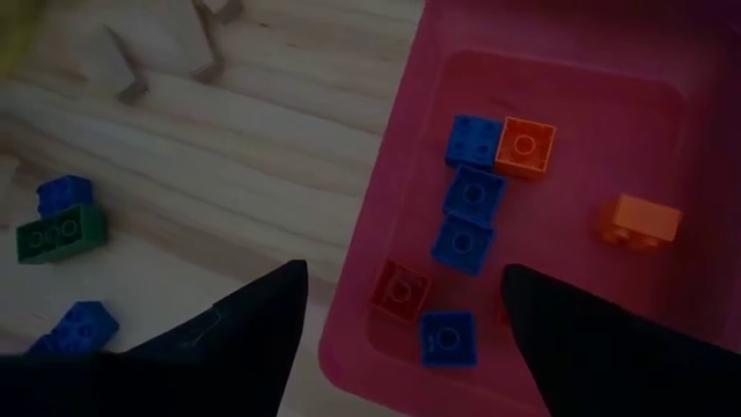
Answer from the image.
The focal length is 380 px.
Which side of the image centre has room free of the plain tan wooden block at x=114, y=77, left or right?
right
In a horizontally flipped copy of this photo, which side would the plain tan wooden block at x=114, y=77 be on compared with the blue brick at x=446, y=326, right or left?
right
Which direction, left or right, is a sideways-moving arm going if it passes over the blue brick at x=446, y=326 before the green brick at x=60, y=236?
left
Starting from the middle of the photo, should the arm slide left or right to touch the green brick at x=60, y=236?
left
